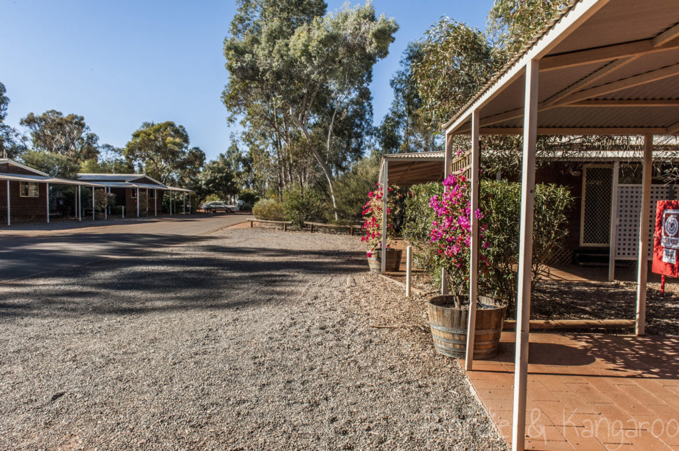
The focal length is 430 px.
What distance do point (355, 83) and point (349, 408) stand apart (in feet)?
81.4

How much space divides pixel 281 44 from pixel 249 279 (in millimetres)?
18129

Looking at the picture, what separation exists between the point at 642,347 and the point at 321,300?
376 centimetres

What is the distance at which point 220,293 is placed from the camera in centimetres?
662

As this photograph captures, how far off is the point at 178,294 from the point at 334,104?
966 inches

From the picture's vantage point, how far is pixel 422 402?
9.91 ft

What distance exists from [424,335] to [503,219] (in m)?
1.53

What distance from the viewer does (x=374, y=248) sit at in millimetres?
9000

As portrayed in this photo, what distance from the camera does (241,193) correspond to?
4844 centimetres

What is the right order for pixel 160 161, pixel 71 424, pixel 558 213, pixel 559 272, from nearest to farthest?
1. pixel 71 424
2. pixel 558 213
3. pixel 559 272
4. pixel 160 161

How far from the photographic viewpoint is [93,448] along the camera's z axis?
2.43 meters

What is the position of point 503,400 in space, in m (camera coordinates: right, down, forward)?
(1.14, 1.22, 3.01)

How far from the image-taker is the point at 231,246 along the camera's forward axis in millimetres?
13898

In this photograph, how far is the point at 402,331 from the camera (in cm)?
469

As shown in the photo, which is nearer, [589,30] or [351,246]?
[589,30]

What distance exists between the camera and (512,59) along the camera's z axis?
8.66ft

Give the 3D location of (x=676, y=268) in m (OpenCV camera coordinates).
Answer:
(4.72, 0.60, 6.05)

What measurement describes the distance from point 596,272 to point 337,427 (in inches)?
326

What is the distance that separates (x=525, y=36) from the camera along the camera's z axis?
7109 mm

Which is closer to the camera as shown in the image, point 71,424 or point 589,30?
point 589,30

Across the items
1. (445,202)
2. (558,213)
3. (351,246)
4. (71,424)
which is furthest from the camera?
(351,246)

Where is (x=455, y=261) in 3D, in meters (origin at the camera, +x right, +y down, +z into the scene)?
(1.07, 0.34, 4.01)

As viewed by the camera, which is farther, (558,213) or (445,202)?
(558,213)
